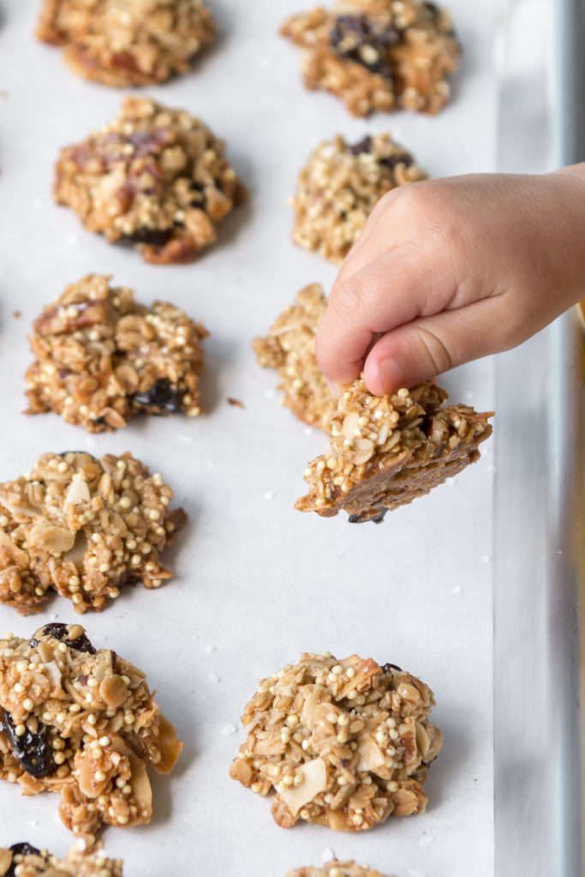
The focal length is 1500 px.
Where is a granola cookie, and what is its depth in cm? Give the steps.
Location: (338, 742)
Opposite edges: (241, 747), (440, 736)
Size in the image = √((440 - 241)² + (747 - 736)²) = 199 px
Physical size ≈ 6.0 cm
Depth = focal length × physical size / size in the image = 1500 × 6.0 / 199 = 45.2 cm
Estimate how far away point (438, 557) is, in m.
0.511
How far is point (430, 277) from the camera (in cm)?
42.0
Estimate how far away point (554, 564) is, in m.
0.467
